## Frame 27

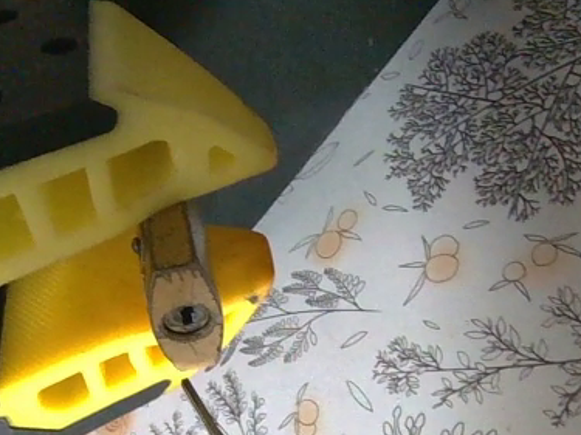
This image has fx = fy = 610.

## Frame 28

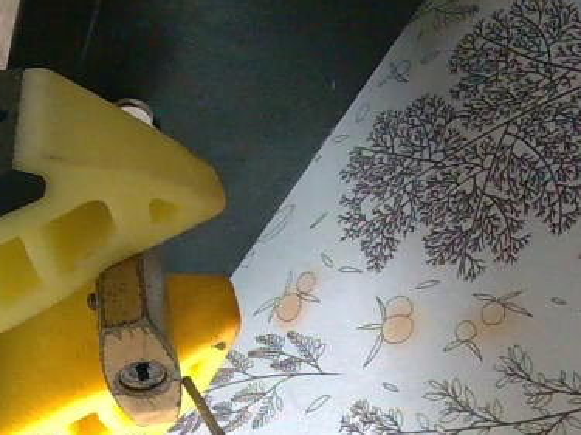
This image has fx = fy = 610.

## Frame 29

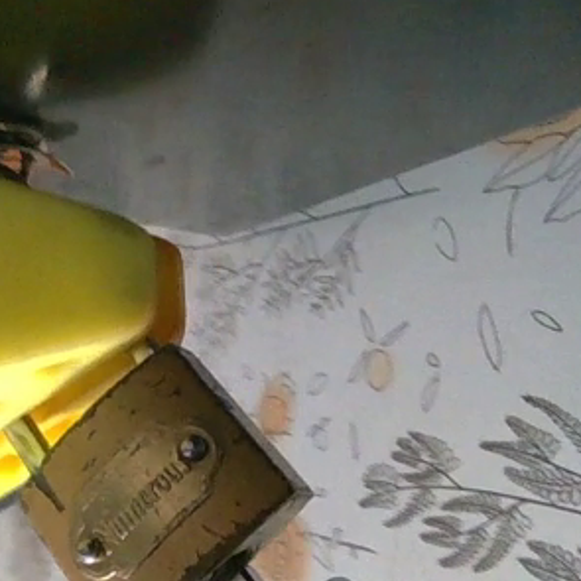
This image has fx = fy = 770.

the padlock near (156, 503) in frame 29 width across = 29 millimeters
